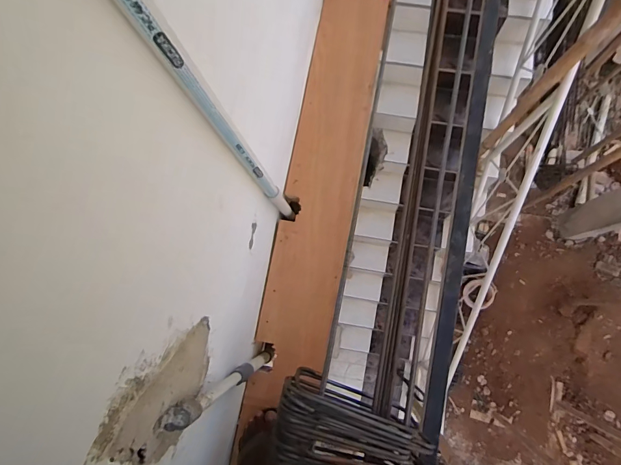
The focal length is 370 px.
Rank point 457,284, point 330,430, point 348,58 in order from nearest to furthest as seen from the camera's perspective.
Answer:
point 330,430 → point 457,284 → point 348,58

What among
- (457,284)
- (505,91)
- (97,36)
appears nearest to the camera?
(97,36)

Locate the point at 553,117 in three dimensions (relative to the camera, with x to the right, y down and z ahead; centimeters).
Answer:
(118.0, -56.2, 169.0)

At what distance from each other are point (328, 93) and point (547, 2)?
6.471ft

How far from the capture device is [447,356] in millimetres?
814

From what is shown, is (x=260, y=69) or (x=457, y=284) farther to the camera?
(x=457, y=284)

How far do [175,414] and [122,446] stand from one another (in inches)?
2.96

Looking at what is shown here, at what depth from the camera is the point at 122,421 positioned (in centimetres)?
42.2

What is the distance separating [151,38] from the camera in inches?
13.25

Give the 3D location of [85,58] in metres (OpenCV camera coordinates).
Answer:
(-0.173, -0.135, 0.305)

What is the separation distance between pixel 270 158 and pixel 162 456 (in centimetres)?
59.0

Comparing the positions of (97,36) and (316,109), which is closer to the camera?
(97,36)

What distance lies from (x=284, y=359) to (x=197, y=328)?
1.268 ft

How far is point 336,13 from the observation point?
104.5 cm

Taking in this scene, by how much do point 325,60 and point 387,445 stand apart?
37.12 inches

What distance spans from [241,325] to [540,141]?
1762 millimetres

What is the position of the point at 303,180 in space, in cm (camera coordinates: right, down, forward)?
(-1.6, -13.4, 96.3)

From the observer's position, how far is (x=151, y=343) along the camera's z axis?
1.491 ft

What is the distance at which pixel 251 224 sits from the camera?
0.769 meters

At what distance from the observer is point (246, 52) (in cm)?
62.6

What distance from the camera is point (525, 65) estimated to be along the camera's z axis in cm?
226.0

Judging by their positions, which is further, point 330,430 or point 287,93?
point 287,93

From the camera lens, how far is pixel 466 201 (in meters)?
0.847
